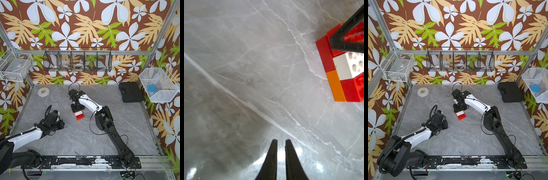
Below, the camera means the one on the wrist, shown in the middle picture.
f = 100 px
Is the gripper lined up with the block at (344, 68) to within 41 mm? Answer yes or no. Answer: no
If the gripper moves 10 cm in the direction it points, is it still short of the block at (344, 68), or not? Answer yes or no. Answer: no
